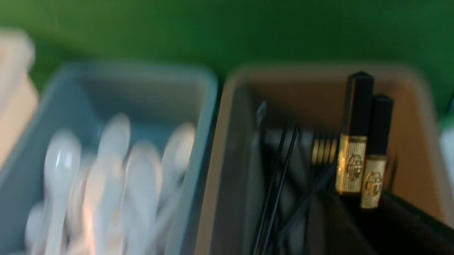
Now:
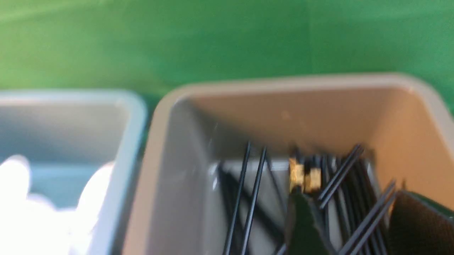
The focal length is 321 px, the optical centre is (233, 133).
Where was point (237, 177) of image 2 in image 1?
[275, 150]
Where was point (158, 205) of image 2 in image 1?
[226, 160]
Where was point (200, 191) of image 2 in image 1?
[247, 156]
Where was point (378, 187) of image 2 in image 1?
hidden
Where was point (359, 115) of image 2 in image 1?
hidden
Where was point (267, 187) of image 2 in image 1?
[295, 157]
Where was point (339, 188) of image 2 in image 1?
hidden
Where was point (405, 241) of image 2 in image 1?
on the gripper
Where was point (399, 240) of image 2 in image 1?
on the gripper
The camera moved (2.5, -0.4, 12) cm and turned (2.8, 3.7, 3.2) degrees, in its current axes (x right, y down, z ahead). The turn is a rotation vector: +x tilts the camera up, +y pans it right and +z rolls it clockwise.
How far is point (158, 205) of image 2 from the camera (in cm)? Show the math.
Match in image 1: (226, 160)
Lens distortion: small
Corrected for the turn = (226, 160) rotated by (-2.8, -3.7, -3.2) degrees = (207, 177)
Shift in x = 207 − 158 = 49 px
Pixels from centre = 207 − 233 = -26 px
Depth = (focal length × move right − pixels from centre × move ahead) ÷ shift = (321 × 2.5 − (-26) × 12) ÷ 49 = (802.5 − (-312)) ÷ 49 = 1114.5 ÷ 49 = 22.7 cm
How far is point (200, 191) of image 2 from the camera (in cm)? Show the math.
Match in image 1: (247, 156)
Lens distortion: small
Corrected for the turn = (247, 156) rotated by (-2.8, -3.7, -3.2) degrees = (228, 172)
Shift in x = 228 − 200 = 28 px
Pixels from centre = 228 − 233 = -5 px
Depth = (focal length × move right − pixels from centre × move ahead) ÷ shift = (321 × 2.5 − (-5) × 12) ÷ 28 = (802.5 − (-60)) ÷ 28 = 862.5 ÷ 28 = 30.8 cm
